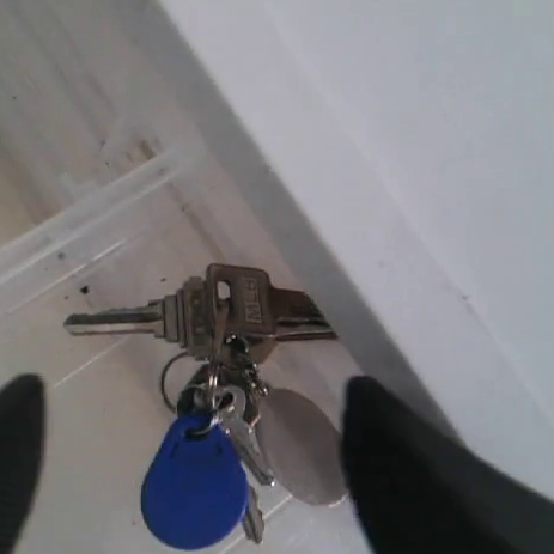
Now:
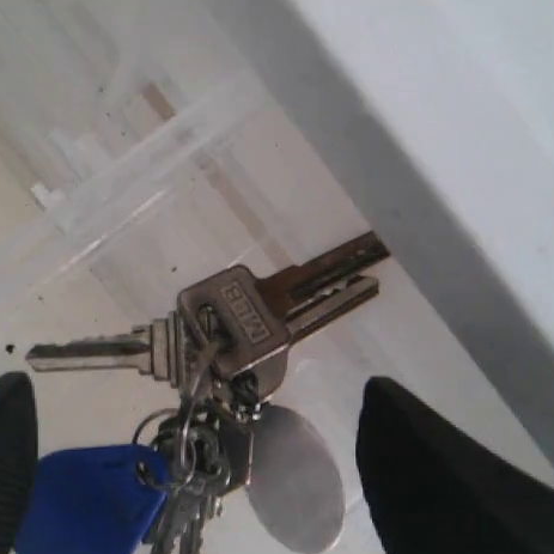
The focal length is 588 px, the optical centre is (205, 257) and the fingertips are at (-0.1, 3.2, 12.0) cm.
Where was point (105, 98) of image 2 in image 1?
[105, 148]
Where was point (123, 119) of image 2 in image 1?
[119, 166]
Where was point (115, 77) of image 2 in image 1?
[114, 130]
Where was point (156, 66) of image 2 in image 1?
[148, 124]
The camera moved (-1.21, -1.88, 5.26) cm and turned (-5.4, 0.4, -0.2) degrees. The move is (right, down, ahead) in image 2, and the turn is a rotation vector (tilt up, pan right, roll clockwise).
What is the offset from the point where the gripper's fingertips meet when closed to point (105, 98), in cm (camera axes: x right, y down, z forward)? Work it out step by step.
Match in image 1: (105, 148)
Lens distortion: small
With the camera's turn undone = (105, 148) rotated by (5.4, -0.4, 0.2) degrees = (99, 89)
Parallax in y = 89 - 98 = -9 px, too small to triangulate
Depth ≈ 30.2 cm
Right of the camera = (x - centre x) × depth / focal length = (105 - 205) × 30.2 / 588 = -5.1 cm
Down from the camera = (y - centre y) × depth / focal length = (98 - 257) × 30.2 / 588 = -8.2 cm
Offset = (right, down, depth) - fingertips = (-5.1, -8.2, 30.2) - (-0.1, 3.2, 12.0) = (-5.0, -11.4, 18.2) cm
Between the fingers? no
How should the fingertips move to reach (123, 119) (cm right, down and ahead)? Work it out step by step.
Match in image 1: (119, 166)
Lens distortion: small
With the camera's turn undone = (119, 166) rotated by (5.4, -0.4, 0.2) degrees = (114, 108)
Parallax in y = 108 - 119 = -11 px
Pixels from centre = 108 - 257 = -149 px
Depth = (focal length × move down - pixels from centre × move ahead) / parallax = (588 × (-1.88) - (-149) × 5.26) / (-11) = (-1105.44 - (-783.74)) / (-11) = -321.7 / (-11) = 29.2 cm
Right of the camera = (x - centre x) × depth / focal length = (123 - 205) × 29.2 / 588 = -4.1 cm
Down from the camera = (y - centre y) × depth / focal length = (119 - 257) × 29.2 / 588 = -6.9 cm
Offset = (right, down, depth) - fingertips = (-4.1, -6.9, 29.2) - (-0.1, 3.2, 12.0) = (-4.0, -10.1, 17.2) cm
Between the fingers? no
